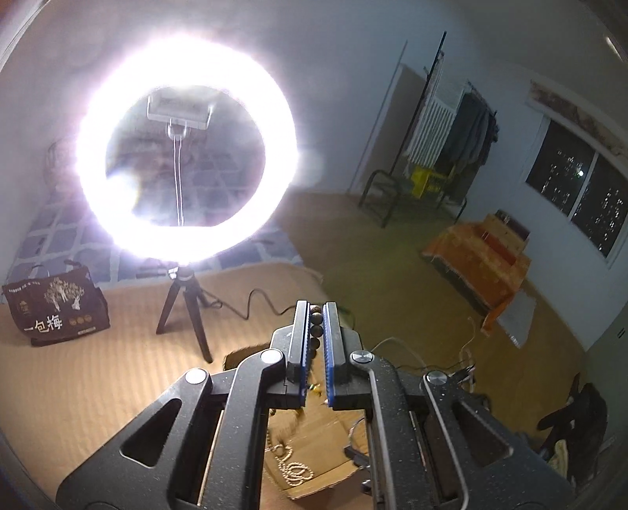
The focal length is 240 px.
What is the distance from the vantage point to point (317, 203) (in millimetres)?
1866

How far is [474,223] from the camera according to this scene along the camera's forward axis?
1.757m

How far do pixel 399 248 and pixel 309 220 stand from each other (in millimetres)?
663

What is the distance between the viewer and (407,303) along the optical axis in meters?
1.194

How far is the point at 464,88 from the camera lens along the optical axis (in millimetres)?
1443

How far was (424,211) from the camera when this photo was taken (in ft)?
8.208

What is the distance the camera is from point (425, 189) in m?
1.948

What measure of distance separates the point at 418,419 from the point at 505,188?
9.893ft

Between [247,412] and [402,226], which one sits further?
[402,226]

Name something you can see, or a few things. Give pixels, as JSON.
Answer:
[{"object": "brown wooden bead necklace", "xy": [316, 330]}]

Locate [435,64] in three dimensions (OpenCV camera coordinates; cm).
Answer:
(87.4, -133.1, 121.7)

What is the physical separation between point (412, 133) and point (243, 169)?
170.9 centimetres

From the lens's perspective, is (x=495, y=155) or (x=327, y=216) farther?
(x=495, y=155)

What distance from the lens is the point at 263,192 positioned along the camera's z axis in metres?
0.278

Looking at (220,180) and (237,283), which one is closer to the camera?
(220,180)

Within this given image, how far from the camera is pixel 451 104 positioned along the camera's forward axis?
4.942 feet

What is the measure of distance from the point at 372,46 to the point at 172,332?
2056 millimetres

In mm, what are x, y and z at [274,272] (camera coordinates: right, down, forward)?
(-107, 67, 630)
